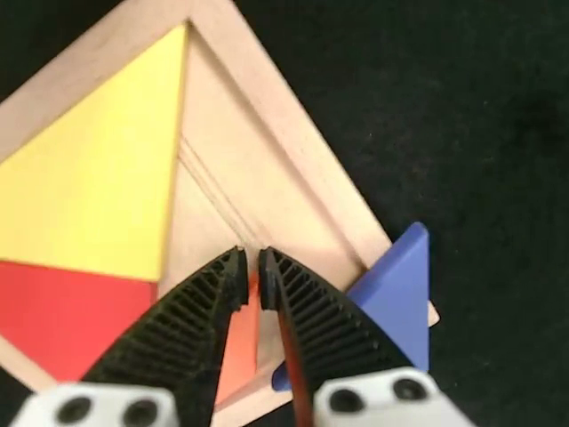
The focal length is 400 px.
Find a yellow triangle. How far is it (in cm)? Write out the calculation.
Location: (85, 191)
Endpoints: (34, 138), (175, 154)
Size in pixels = √((175 - 34)² + (154 - 138)²) = 142 px
True size ≈ 3.6 cm
Distance from the camera = focal length × true size / size in pixels = 400 × 3.6 / 142 = 10.1 cm
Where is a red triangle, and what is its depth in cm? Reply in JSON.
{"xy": [62, 316], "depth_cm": 12.4}
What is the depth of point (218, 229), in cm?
12.0
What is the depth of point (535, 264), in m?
0.131
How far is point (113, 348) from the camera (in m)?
0.089
